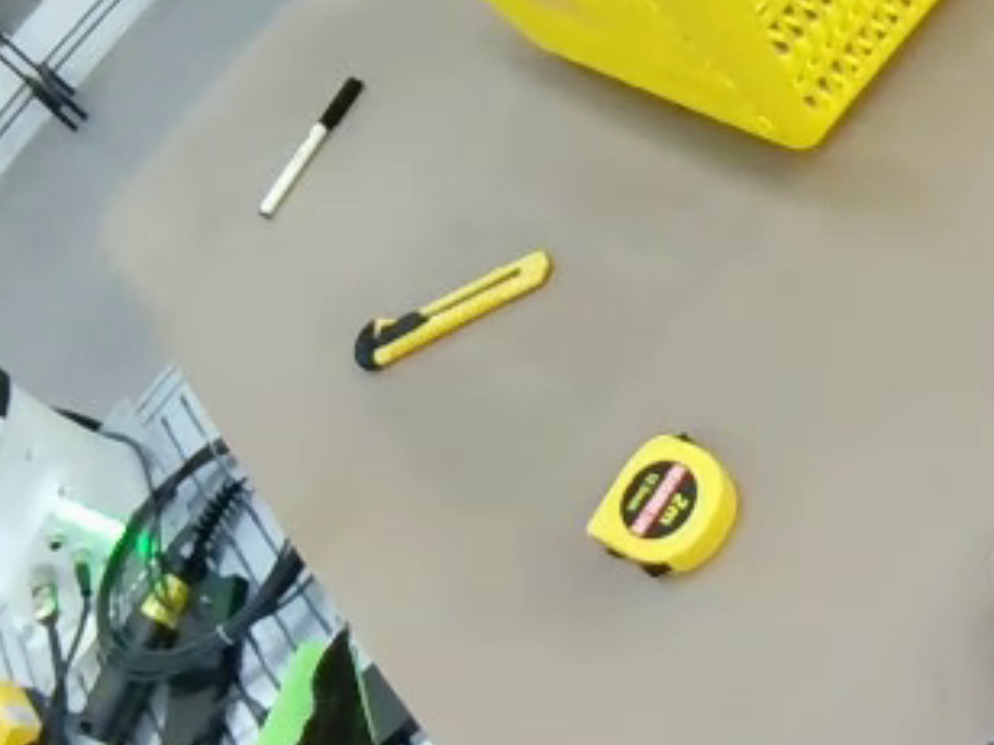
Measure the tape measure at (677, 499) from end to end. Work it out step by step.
Physical size ~ 5.7 cm
Edges: (636, 561), (708, 453)
Size in pixels = sqrt((708 - 636)**2 + (561 - 453)**2) = 130 px
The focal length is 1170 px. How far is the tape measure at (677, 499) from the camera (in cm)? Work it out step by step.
Depth = focal length * physical size / size in pixels = 1170 * 5.7 / 130 = 51.3 cm
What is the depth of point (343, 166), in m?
0.870
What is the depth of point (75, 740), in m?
0.881
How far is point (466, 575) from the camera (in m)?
0.584
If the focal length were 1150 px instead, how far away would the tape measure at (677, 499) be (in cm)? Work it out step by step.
Depth = focal length * physical size / size in pixels = 1150 * 5.7 / 130 = 50.4 cm
